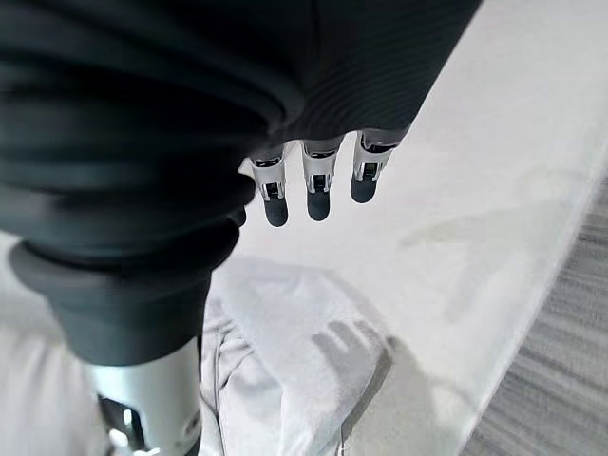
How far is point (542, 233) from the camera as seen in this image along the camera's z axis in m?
0.36

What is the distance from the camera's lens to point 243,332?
35.3 cm

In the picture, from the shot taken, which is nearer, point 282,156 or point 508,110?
point 282,156

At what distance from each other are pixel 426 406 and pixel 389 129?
347 mm

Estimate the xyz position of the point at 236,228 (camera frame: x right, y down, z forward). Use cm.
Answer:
(-1.4, -0.3, 7.5)

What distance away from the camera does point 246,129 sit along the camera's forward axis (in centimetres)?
6.1

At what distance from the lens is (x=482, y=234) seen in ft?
1.22

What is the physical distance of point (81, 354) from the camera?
6.2 cm

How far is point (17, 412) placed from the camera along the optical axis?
36.9 centimetres

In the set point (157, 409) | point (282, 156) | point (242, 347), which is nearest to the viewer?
point (157, 409)

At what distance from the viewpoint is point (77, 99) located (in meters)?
0.04

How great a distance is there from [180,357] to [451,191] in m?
0.45

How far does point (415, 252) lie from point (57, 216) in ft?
1.33

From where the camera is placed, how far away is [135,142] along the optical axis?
0.05 meters

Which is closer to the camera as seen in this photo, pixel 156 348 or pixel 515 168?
pixel 156 348

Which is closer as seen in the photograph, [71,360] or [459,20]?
[459,20]

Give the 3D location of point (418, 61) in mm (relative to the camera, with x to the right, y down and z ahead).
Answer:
(30, -42, 70)

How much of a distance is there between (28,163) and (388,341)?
367mm

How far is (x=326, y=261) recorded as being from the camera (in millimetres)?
452

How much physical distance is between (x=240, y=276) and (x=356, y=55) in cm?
36.0

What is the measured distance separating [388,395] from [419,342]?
6.9 centimetres

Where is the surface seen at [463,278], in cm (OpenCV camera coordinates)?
(20.6, 4.3, 35.8)

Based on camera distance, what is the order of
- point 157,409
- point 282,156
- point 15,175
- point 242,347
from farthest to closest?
1. point 242,347
2. point 282,156
3. point 157,409
4. point 15,175
